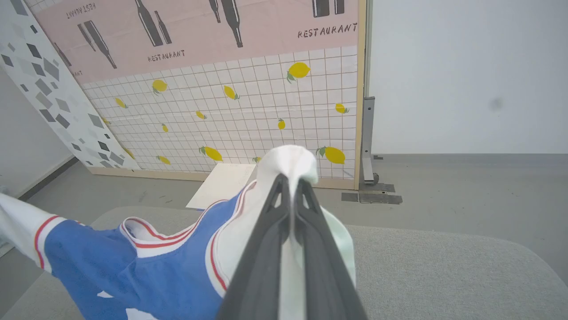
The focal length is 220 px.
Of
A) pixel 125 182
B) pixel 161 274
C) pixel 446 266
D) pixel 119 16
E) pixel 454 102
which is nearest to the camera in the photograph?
pixel 161 274

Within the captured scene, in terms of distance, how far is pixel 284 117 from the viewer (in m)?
0.851

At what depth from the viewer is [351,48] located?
652mm

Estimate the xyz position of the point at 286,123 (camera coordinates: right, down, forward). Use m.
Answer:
(0.006, -0.140, 0.867)

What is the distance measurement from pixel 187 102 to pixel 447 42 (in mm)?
998

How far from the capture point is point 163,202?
3.859ft

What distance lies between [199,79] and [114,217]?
1.805ft

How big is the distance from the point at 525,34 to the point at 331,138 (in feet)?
2.285

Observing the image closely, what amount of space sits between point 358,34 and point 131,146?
1.254 meters

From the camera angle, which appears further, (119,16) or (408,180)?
(408,180)

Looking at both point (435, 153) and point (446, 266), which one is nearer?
point (446, 266)

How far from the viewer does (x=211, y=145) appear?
104.5cm

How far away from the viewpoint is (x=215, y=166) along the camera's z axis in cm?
113.3

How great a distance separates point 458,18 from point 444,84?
0.218 m

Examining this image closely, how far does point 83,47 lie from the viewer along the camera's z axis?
866 mm

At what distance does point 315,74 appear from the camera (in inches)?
28.48

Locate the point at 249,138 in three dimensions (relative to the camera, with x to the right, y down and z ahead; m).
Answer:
(-0.158, -0.089, 0.963)

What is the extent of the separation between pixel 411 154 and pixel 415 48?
0.473 metres

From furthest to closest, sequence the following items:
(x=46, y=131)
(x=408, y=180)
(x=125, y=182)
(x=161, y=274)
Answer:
(x=46, y=131) → (x=125, y=182) → (x=408, y=180) → (x=161, y=274)

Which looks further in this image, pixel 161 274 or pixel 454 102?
pixel 454 102

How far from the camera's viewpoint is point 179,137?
1069mm

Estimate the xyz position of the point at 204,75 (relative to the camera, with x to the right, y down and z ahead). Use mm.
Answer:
(-304, -313, 821)

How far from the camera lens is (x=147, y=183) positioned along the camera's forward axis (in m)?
1.355
